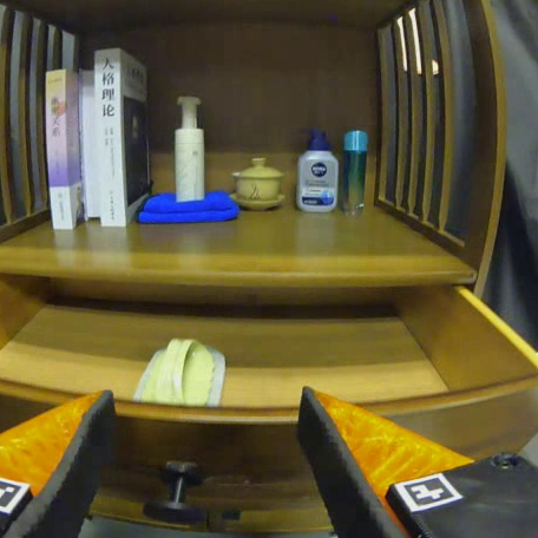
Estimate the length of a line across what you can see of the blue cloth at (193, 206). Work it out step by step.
Actual span ≈ 12.9 cm
Endpoints: (141, 209), (237, 205)
Span in the image = √((237 − 141)² + (209 − 205)²) = 96 px
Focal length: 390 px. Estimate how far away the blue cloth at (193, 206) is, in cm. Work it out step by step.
Distance from the camera = focal length × actual span ÷ span in the image = 390 × 12.9 ÷ 96 = 52.4 cm
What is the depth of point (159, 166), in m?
0.665
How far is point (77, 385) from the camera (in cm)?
33.8
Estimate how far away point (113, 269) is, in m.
0.349
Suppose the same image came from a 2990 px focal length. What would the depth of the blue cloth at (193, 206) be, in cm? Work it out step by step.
Distance from the camera = focal length × actual span ÷ span in the image = 2990 × 12.9 ÷ 96 = 401.8 cm
